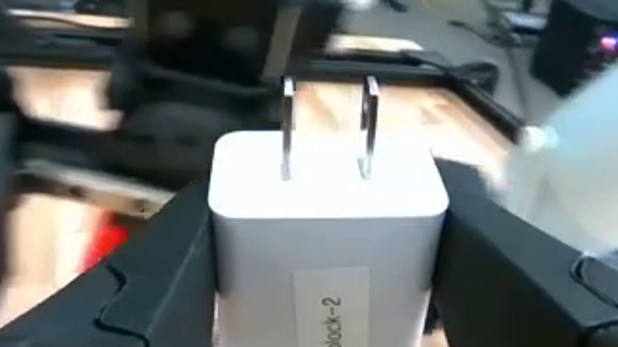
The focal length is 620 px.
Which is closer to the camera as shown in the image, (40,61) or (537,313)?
(537,313)

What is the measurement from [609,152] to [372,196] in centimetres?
30.1

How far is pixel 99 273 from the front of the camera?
0.072 meters

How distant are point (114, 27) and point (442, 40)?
3.184 meters

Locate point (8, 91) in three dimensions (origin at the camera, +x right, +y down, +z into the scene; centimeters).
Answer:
(-8.5, -2.3, 16.8)

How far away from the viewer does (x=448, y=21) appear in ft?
13.173

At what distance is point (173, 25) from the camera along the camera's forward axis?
16.8cm

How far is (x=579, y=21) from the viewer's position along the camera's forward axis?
10.693ft

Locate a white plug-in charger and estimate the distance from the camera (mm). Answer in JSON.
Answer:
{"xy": [327, 270], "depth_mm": 97}

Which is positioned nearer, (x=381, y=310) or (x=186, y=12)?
(x=381, y=310)

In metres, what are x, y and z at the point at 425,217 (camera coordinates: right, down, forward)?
(0.017, 0.006, 0.093)

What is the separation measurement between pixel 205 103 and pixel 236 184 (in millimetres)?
92

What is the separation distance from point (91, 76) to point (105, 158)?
47.2 cm

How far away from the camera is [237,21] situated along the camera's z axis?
0.541ft

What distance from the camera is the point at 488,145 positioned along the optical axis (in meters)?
0.647

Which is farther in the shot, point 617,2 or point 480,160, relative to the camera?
point 617,2

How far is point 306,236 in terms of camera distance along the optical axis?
0.307 ft

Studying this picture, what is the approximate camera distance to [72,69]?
2.026ft
